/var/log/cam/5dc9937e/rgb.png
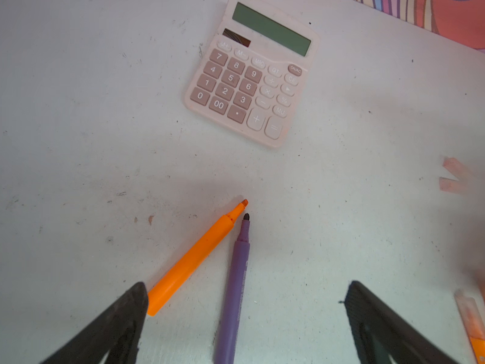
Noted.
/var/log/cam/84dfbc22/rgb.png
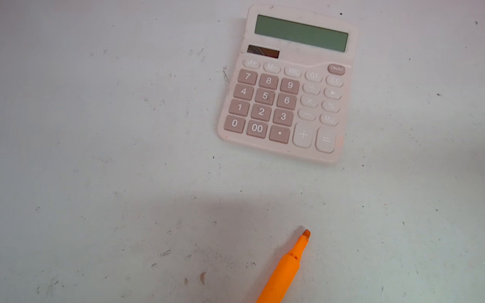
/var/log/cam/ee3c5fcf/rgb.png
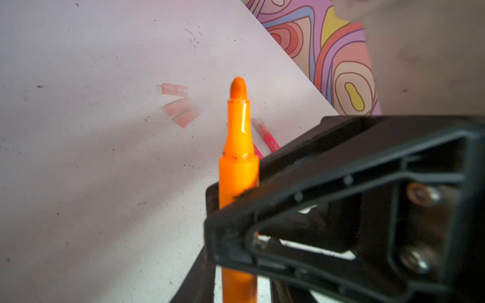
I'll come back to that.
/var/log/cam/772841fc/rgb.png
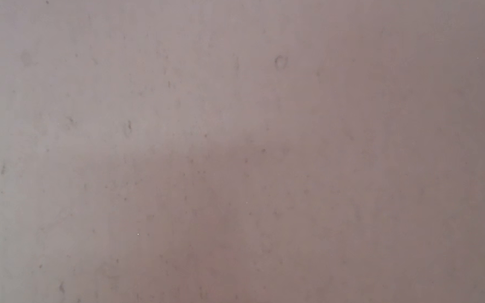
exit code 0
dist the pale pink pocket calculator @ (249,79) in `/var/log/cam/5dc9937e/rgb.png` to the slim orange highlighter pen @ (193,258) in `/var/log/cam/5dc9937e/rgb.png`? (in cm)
18.5
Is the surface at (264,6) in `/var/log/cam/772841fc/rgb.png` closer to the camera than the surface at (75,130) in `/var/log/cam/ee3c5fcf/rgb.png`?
Yes.
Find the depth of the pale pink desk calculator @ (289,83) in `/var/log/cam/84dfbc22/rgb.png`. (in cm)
26.1
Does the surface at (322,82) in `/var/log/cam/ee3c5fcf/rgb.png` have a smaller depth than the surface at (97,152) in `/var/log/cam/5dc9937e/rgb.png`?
No.
